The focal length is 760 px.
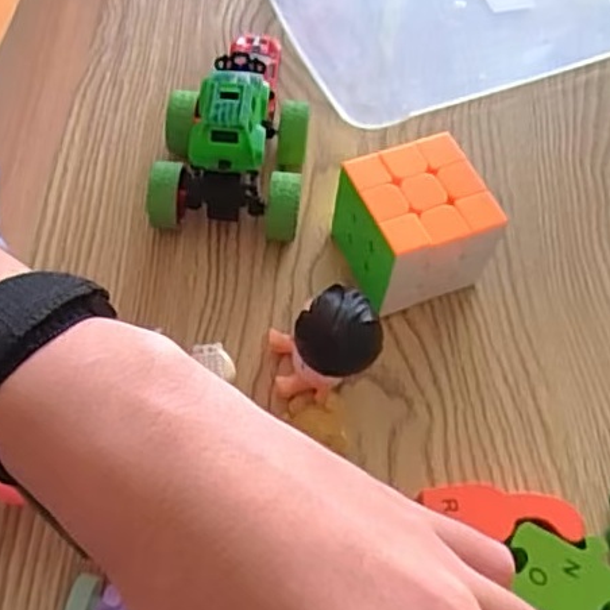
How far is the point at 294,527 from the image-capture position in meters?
0.191

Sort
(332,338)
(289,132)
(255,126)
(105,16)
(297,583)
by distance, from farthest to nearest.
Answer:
(105,16)
(289,132)
(255,126)
(332,338)
(297,583)

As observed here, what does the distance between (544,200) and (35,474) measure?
0.320m

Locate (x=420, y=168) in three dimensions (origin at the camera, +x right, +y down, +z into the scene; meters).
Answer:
(0.052, -0.064, 0.354)

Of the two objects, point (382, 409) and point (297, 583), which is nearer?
point (297, 583)

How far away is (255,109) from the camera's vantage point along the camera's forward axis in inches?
14.01

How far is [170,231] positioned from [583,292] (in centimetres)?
20.9

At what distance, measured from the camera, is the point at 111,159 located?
1.360 ft

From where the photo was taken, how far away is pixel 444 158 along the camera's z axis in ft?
1.168

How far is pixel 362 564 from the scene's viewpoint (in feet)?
0.632

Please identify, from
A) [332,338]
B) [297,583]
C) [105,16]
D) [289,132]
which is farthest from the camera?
[105,16]

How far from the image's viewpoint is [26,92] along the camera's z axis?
1108mm

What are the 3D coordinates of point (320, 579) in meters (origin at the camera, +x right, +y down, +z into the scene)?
(0.003, 0.063, 0.187)

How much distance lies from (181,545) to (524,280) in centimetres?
26.4

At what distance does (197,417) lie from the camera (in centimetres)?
19.8

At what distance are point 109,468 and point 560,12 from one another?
43.3cm

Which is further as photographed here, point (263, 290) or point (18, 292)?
point (263, 290)

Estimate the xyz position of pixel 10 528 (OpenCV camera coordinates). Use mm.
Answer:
(-126, 94, 319)

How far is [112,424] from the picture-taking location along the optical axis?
0.614 feet

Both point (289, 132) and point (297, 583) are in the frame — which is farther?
point (289, 132)

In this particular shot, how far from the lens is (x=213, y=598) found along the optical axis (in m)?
0.183

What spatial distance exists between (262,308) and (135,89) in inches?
6.60

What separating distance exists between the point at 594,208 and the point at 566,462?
14.5cm
